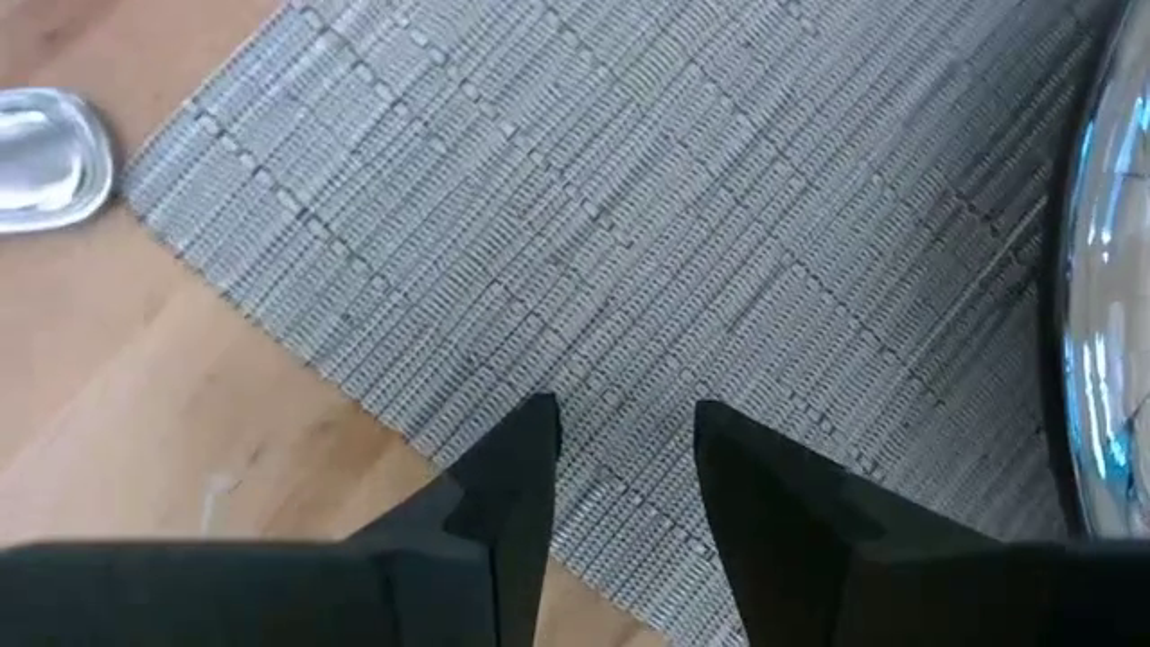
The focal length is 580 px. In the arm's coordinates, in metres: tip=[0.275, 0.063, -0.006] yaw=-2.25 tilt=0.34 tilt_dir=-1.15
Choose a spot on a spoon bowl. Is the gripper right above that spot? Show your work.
Spoon bowl: at (53, 164)
Spot straight below the gripper: (633, 431)
Offset right in the image ≈ -0.092 m
Offset up in the image ≈ 0.045 m
Image right, in the arm's axes = (cos(yaw), sin(yaw)) = (cos(-2.25), sin(-2.25)) = (-0.628, -0.778)
Image up, in the arm's axes = (-sin(yaw), cos(yaw)) = (0.778, -0.628)
Move = offset right × image right + offset up × image up = -0.092 × (-0.628, -0.778) + 0.045 × (0.778, -0.628) = (0.093, 0.043) m
Goal = tip + move = (0.275, 0.063) + (0.093, 0.043) = (0.368, 0.106) m
Length of the move = √(0.093² + 0.043²) = 0.102 m
Lined up (within 0.02 m)? 0.102 ≥ 0.02, so no
